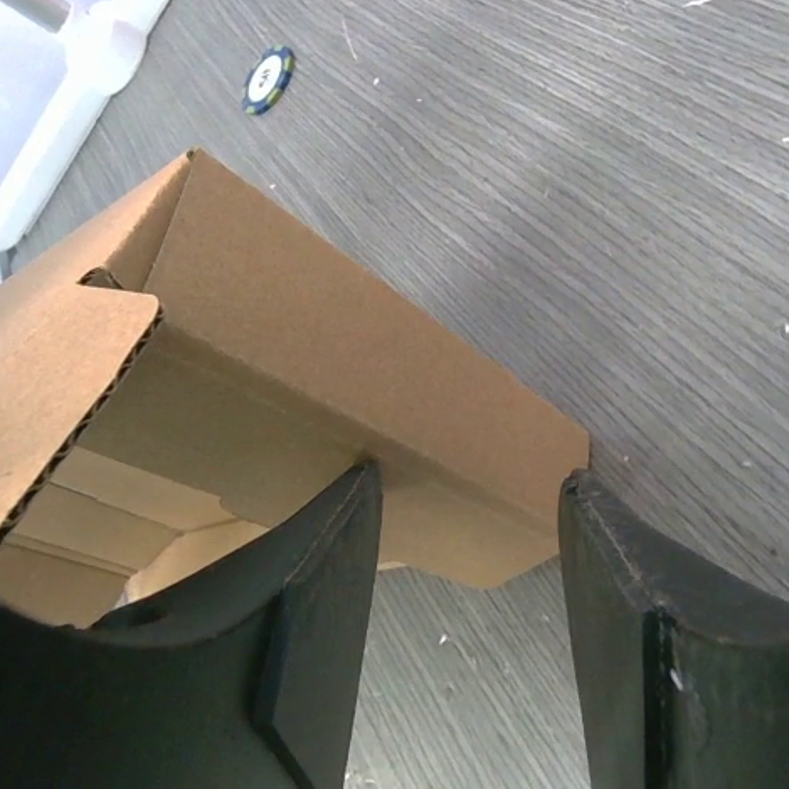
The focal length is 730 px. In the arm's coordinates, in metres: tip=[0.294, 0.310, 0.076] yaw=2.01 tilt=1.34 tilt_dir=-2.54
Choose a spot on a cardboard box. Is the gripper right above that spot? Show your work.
Cardboard box: at (143, 401)
Where the gripper would land: (464, 482)
Error right in the picture ≈ -0.025 m
Error up in the picture ≈ 0.005 m
Picture right, in the arm's axes = (cos(yaw), sin(yaw)) = (cos(2.01), sin(2.01)) = (-0.425, 0.905)
Picture up, in the arm's axes = (-sin(yaw), cos(yaw)) = (-0.905, -0.425)
Move = error right × picture right + error up × picture up = -0.025 × (-0.425, 0.905) + 0.005 × (-0.905, -0.425) = (0.006, -0.025) m
New position = tip + move = (0.294, 0.310) + (0.006, -0.025) = (0.300, 0.285) m
Distance to move = √(0.006² + (-0.025)²) = 0.026 m
Lined up (within 0.02 m)? 0.026 ≥ 0.02, so no
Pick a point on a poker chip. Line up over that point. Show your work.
Poker chip: at (266, 78)
Where the gripper would land: (464, 482)
Error right in the picture ≈ -0.171 m
Error up in the picture ≈ 0.268 m
Picture right, in the arm's axes = (cos(yaw), sin(yaw)) = (cos(2.01), sin(2.01)) = (-0.425, 0.905)
Picture up, in the arm's axes = (-sin(yaw), cos(yaw)) = (-0.905, -0.425)
Move = error right × picture right + error up × picture up = -0.171 × (-0.425, 0.905) + 0.268 × (-0.905, -0.425) = (-0.170, -0.269) m
New position = tip + move = (0.294, 0.310) + (-0.170, -0.269) = (0.124, 0.041) m
Distance to move = √((-0.170)² + (-0.269)²) = 0.318 m
Lined up already (within 0.02 m)? 0.318 ≥ 0.02, so no
